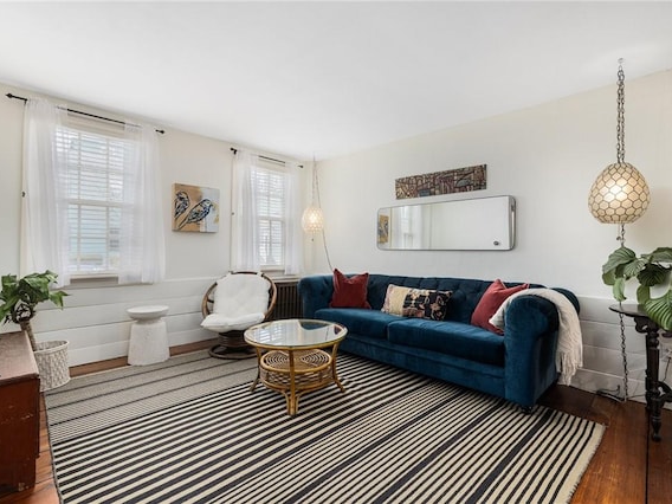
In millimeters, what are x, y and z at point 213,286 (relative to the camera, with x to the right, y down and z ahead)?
(-1438, 411, 3877)

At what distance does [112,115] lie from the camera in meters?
3.34

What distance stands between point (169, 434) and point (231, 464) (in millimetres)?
531

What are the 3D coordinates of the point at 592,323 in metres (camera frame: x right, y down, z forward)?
(2.09, 0.59, 2.74)

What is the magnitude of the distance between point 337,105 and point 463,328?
231cm

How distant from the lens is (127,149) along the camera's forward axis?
3.41m

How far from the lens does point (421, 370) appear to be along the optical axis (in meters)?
2.82

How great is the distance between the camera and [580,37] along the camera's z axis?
212 centimetres

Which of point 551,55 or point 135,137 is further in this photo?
point 135,137

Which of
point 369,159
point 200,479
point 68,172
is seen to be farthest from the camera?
point 369,159

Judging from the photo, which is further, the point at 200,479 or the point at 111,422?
the point at 111,422

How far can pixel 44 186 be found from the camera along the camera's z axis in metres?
2.90

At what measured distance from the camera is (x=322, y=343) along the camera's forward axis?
236 centimetres

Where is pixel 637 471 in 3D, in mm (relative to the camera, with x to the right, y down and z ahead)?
(1526, 1114, 1699)

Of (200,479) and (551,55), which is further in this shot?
(551,55)

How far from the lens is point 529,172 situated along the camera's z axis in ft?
10.3

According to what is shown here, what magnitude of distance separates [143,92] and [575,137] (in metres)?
3.79

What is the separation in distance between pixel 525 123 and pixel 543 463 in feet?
9.18

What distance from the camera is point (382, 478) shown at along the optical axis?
161 centimetres

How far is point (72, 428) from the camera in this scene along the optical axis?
6.62 ft

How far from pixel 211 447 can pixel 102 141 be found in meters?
3.08

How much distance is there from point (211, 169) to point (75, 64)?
5.69 feet

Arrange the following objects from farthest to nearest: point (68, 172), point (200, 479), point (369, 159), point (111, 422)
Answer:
point (369, 159) > point (68, 172) > point (111, 422) > point (200, 479)
